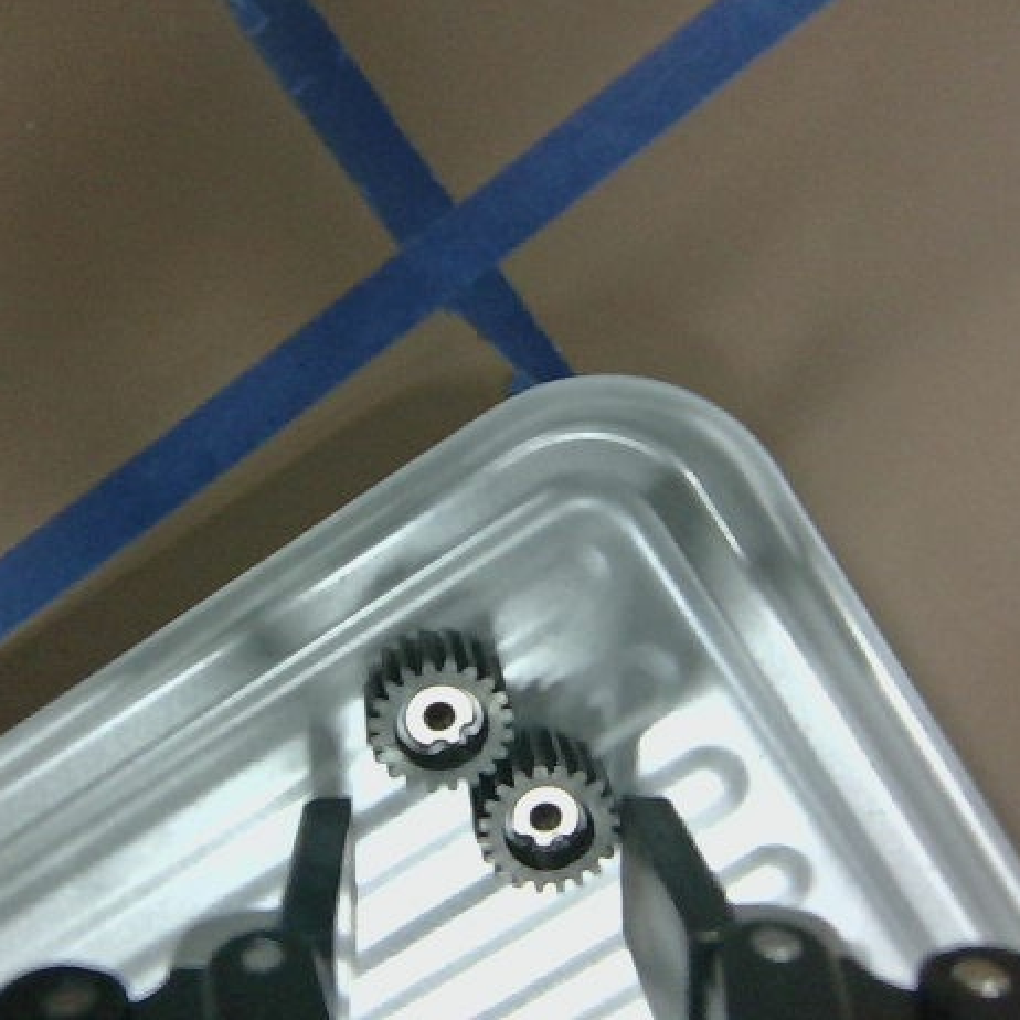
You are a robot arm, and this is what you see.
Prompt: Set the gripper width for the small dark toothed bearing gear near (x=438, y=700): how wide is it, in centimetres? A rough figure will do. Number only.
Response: 2

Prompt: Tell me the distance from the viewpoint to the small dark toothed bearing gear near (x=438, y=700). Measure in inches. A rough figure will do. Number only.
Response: 6

